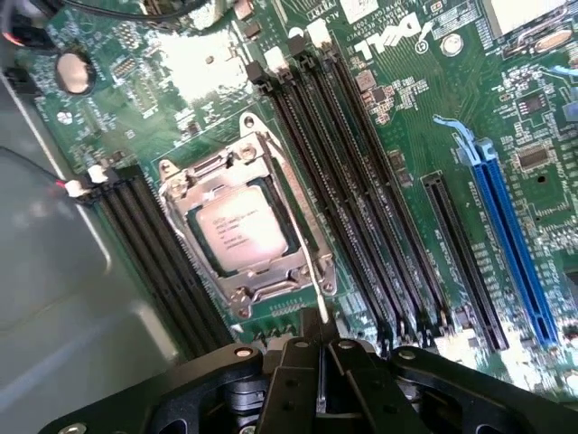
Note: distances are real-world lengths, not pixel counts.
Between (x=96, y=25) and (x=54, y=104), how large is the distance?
55 mm

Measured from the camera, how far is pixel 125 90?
0.190 metres

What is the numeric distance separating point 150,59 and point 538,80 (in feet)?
0.579

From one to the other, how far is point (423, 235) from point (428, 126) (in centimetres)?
5.1

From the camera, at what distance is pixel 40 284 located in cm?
18.1

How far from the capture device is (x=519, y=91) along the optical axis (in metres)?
0.141

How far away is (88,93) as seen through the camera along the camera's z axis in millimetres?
196

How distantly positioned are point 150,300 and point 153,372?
45mm

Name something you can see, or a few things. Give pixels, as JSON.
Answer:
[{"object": "thin socket lever", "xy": [321, 303]}]

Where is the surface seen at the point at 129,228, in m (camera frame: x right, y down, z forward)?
(-0.096, 0.004, 0.214)

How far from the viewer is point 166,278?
0.719ft

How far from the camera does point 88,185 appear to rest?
7.66 inches

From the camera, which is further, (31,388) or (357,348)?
(31,388)

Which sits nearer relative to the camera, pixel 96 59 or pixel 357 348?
pixel 357 348

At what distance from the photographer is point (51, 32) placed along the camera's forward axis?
0.192 meters

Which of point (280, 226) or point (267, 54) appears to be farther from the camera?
point (280, 226)

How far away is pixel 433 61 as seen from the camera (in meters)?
0.146

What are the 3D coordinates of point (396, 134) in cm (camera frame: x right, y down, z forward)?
(4.8, -3.9, 15.9)
